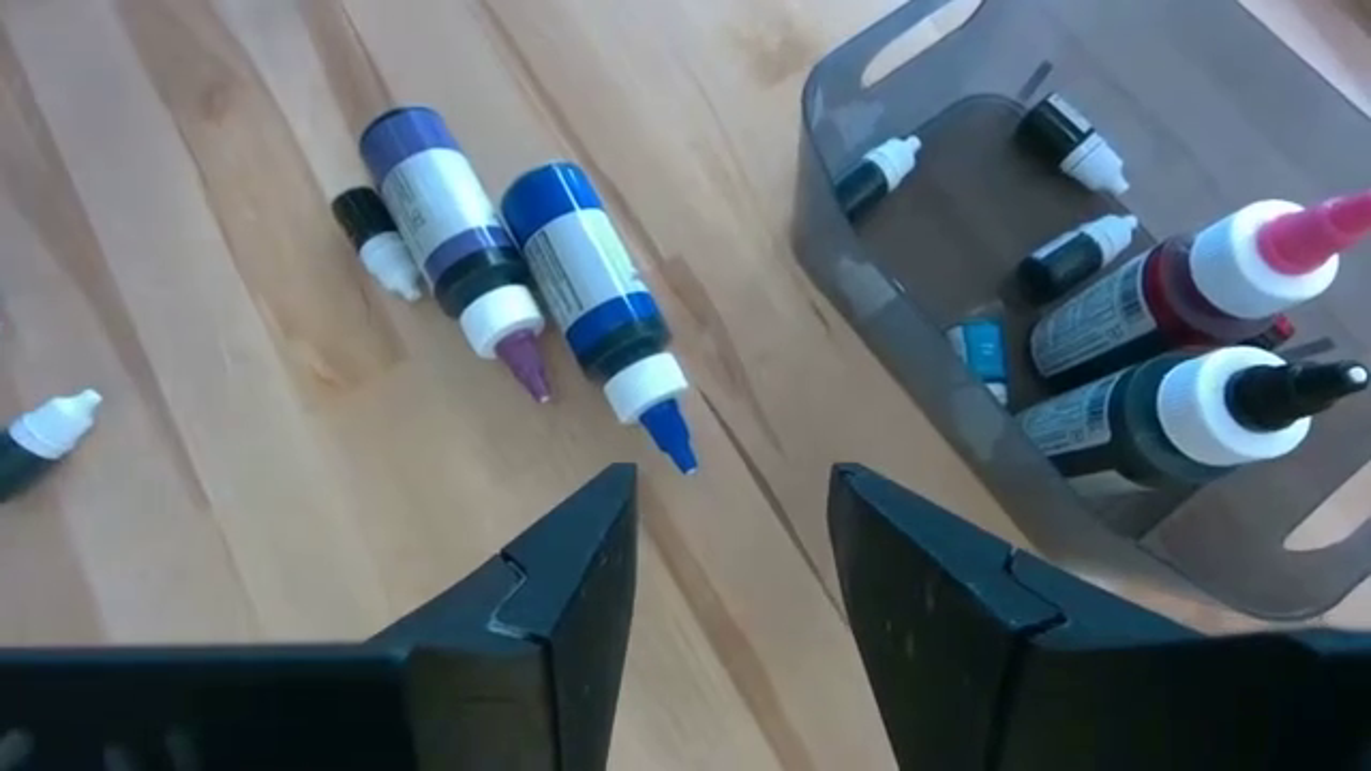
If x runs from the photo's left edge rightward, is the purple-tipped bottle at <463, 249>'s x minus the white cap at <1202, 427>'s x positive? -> no
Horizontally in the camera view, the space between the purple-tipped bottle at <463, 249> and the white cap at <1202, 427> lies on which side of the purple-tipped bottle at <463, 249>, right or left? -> right
